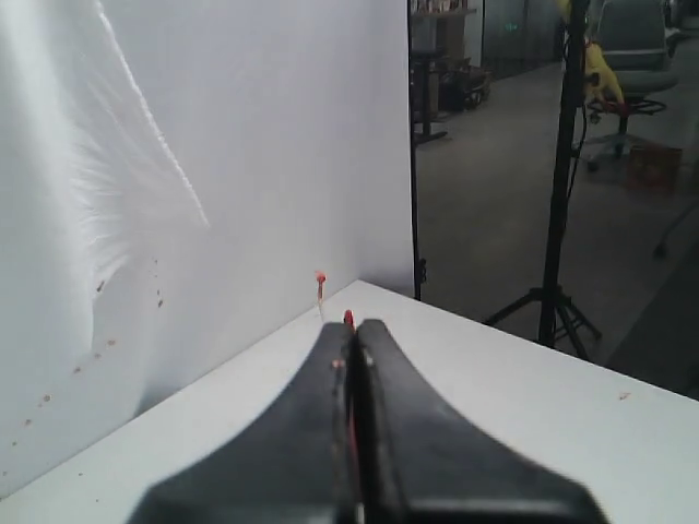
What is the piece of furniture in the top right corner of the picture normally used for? It is a chair, which is normally used for sitting on.
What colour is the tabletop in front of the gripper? White
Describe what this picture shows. A dark gripper points over a white tabletop beside a white sheet or panel marked with reddish spots, with a tripod stand and a dim office area in the background.
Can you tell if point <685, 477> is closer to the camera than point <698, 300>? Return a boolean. True
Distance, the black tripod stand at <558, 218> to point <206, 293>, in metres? 1.041
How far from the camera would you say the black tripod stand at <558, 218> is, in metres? 1.431
